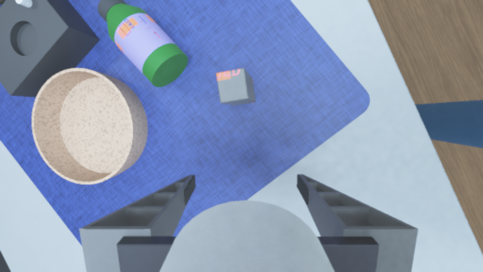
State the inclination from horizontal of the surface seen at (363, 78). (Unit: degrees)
1°

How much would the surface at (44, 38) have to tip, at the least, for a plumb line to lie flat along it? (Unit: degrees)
90°

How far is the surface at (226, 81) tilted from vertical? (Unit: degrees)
90°

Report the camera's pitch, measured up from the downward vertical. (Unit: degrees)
11°

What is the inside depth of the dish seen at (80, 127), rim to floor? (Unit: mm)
30 mm

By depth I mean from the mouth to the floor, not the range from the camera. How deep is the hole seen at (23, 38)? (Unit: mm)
7 mm

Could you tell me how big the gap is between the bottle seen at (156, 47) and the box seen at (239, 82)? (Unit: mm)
52 mm

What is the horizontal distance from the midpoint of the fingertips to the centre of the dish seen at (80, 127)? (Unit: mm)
203 mm

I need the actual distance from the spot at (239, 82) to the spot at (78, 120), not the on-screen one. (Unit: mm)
234 mm

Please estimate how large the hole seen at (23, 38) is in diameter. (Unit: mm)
37 mm

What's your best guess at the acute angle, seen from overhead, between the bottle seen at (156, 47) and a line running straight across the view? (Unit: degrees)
46°

